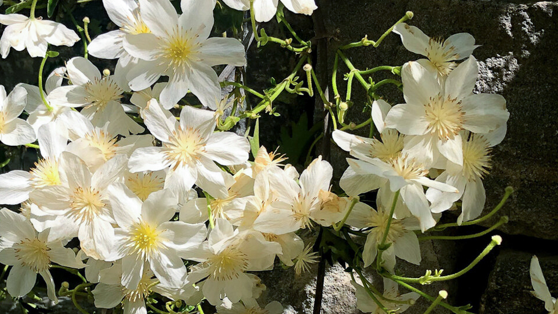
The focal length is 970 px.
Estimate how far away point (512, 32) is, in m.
0.616
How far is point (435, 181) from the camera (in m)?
0.496
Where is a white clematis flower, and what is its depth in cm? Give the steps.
Location: (188, 150)
Edge pixels: (142, 119), (239, 165)
Apparent span = sqrt((239 - 142)**2 + (165 - 119)**2) = 107 px
Real span ~ 5.5 cm
Distance = focal length * real span / apparent span = 970 * 5.5 / 107 = 49.9 cm
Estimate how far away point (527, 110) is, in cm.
61.8
